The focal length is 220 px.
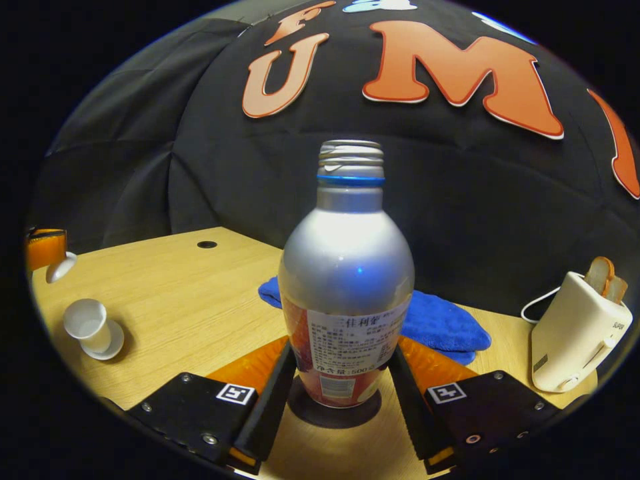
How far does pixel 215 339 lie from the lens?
0.19 m

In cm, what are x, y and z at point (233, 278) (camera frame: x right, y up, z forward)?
(-14.9, -7.2, 33.7)

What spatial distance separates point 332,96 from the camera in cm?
29.2

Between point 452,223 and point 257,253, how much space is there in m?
0.38

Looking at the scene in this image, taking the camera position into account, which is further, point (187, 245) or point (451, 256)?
point (187, 245)

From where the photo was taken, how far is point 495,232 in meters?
0.23

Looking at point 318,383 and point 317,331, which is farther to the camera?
point 318,383

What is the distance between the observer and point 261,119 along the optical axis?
39.3 centimetres

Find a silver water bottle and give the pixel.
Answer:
(346, 267)

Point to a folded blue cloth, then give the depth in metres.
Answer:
[438, 323], 0.214 metres

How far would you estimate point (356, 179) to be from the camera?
0.257 ft

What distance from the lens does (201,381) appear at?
0.221 feet

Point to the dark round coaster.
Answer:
(333, 413)

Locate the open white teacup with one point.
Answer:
(83, 319)

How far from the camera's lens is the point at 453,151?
22.5 centimetres

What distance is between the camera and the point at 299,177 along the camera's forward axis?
396 mm

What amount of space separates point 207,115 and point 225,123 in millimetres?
103

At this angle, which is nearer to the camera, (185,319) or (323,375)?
(323,375)

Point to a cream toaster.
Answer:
(575, 337)

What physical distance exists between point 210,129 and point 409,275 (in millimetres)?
632

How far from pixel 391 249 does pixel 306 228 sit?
3.5 cm

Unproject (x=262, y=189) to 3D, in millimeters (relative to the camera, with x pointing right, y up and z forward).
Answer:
(-132, 130, 459)
